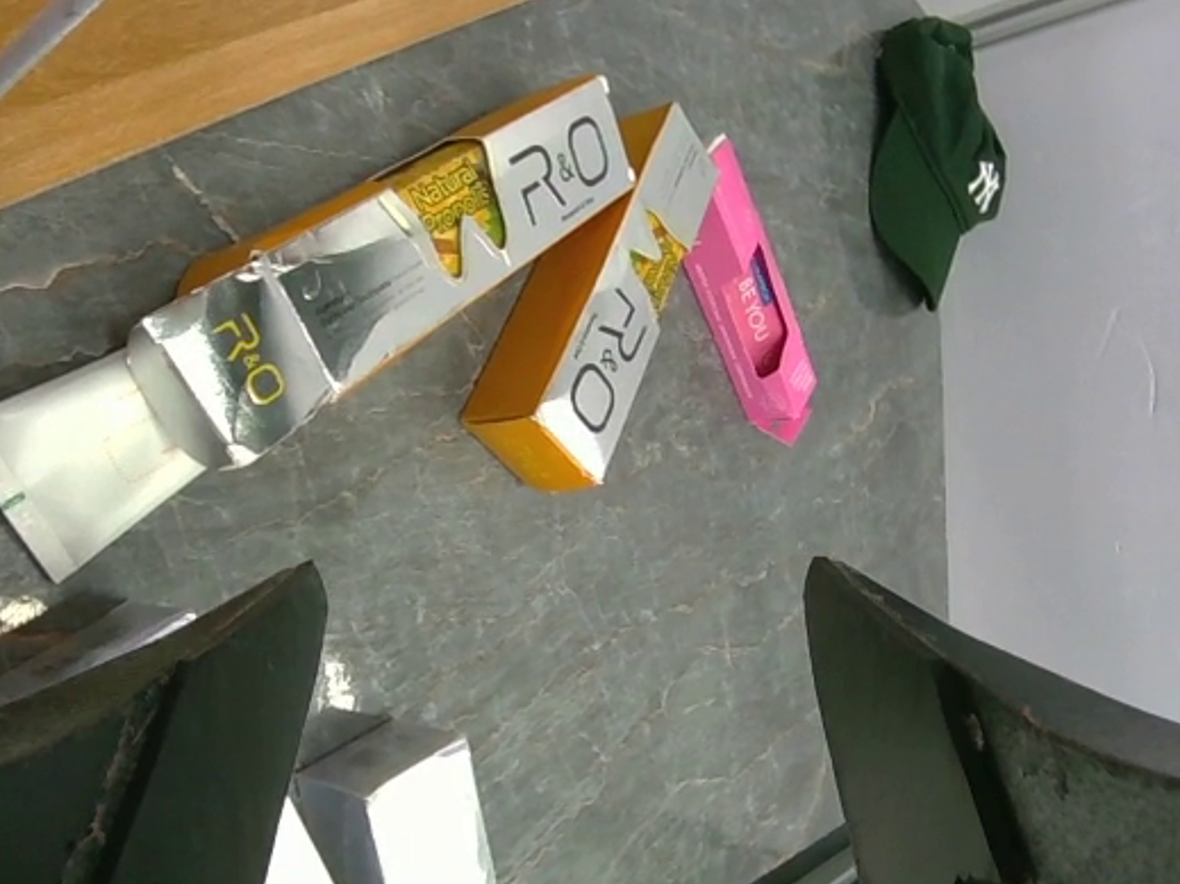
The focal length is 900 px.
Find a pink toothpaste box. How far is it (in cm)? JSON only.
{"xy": [733, 269], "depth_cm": 47.6}
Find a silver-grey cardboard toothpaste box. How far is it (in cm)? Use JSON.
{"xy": [389, 803], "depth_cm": 27.5}
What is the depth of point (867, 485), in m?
0.680
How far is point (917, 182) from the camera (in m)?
0.711
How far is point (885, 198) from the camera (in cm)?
70.5
